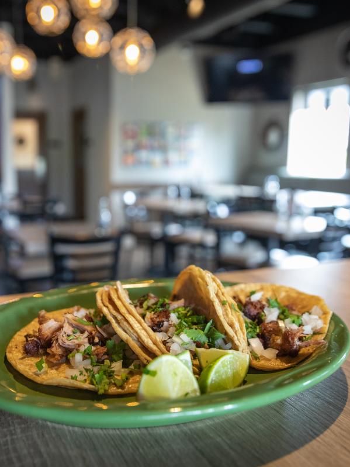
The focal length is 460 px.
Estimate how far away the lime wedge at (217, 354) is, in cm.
67.1
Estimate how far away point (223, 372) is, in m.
0.631
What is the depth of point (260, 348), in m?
0.786
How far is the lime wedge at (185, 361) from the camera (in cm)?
63.0
